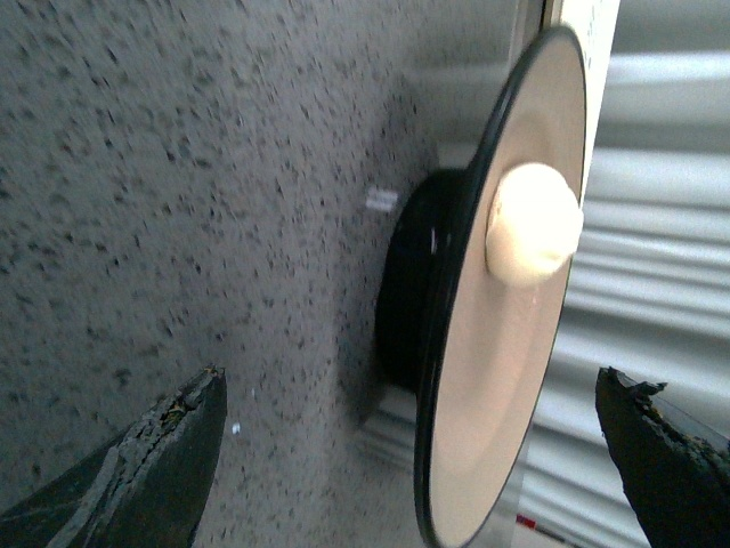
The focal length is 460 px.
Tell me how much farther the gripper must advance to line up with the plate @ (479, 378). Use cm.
Approximately 11.5cm
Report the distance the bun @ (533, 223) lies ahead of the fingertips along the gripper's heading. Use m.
Approximately 0.105m
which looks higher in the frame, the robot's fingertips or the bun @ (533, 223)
The bun @ (533, 223)
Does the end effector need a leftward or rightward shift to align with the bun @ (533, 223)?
Right
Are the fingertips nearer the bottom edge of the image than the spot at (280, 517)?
No
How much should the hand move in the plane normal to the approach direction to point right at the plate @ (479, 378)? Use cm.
5.5cm right, 10.3cm down
